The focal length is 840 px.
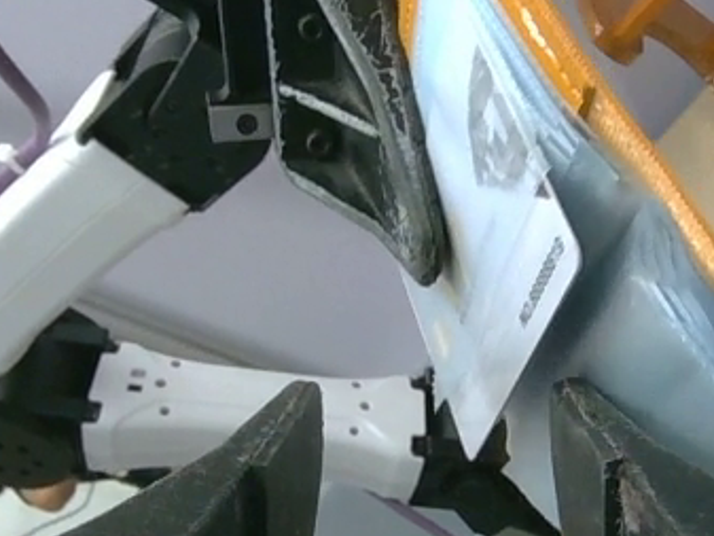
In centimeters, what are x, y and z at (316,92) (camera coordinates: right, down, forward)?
(-1.0, -4.4, 21.5)

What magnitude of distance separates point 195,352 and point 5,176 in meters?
0.474

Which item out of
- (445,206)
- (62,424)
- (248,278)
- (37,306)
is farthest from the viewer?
(248,278)

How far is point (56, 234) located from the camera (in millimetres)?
380

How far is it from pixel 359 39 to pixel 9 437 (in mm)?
365

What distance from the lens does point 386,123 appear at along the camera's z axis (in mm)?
172

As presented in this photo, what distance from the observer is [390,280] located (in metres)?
0.823

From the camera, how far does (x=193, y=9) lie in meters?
0.296

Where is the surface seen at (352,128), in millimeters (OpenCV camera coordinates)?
(-1, -34, 208)

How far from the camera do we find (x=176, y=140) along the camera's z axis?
1.090 ft

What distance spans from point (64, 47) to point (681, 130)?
0.485m

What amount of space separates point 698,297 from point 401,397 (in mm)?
410

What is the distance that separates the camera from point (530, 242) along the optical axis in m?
0.126

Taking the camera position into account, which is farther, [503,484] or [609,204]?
[503,484]

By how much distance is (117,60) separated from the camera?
348mm

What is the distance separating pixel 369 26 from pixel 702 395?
0.107m

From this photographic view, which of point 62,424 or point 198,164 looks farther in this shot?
point 62,424

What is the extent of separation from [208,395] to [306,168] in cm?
30.4

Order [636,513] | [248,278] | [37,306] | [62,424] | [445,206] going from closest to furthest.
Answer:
[636,513] → [445,206] → [37,306] → [62,424] → [248,278]

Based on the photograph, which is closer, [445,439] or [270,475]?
[270,475]

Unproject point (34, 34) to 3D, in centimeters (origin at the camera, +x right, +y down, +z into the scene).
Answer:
(-23.9, -17.4, 65.3)

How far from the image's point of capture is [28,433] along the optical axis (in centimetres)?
45.9

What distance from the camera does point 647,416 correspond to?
0.124 m
